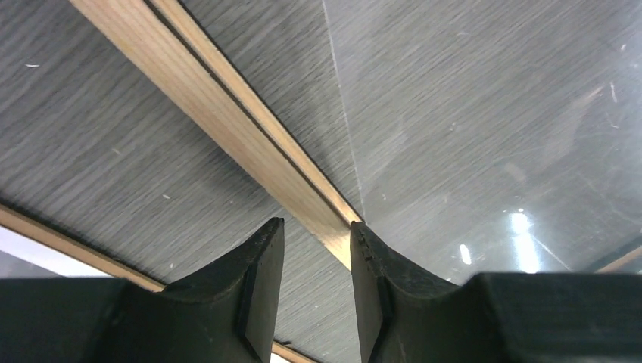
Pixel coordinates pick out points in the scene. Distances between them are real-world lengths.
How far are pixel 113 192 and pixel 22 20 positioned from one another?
0.210 feet

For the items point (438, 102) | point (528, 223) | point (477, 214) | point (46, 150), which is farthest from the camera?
point (528, 223)

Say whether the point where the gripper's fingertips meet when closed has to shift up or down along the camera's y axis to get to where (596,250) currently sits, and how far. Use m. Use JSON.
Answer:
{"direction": "down", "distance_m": 0.039}

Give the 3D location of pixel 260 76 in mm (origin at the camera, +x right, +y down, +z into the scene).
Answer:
(-23, -40, 123)

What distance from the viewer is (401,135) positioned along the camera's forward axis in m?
0.155

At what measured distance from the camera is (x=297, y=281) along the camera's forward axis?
195 millimetres

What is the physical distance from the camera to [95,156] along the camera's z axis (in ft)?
0.404

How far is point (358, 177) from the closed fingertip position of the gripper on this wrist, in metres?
0.032

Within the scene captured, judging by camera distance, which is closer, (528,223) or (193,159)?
(193,159)

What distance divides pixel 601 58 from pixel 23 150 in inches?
10.02

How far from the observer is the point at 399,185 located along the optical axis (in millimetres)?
173

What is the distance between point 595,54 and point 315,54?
0.141 m

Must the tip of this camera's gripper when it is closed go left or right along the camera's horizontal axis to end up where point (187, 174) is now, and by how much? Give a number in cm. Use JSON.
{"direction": "left", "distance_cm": 5.4}

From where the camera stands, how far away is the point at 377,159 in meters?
0.159

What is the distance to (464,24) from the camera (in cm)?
13.2

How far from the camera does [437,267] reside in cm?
22.5

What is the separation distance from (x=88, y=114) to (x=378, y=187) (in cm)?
12.8

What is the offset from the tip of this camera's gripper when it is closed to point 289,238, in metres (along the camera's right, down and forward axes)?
(-0.014, 0.011, 0.024)

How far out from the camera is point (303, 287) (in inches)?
7.84

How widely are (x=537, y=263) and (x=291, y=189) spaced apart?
0.233 metres

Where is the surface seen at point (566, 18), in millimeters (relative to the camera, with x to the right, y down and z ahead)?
(109, -73, 143)

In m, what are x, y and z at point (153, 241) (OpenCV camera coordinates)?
(-0.078, 0.027, 0.152)

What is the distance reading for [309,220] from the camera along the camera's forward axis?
14.8cm

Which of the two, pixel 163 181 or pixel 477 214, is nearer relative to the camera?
pixel 163 181

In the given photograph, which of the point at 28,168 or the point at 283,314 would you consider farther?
the point at 283,314

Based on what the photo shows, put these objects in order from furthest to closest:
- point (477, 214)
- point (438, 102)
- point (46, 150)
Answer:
1. point (477, 214)
2. point (438, 102)
3. point (46, 150)

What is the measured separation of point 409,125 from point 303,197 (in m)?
0.060
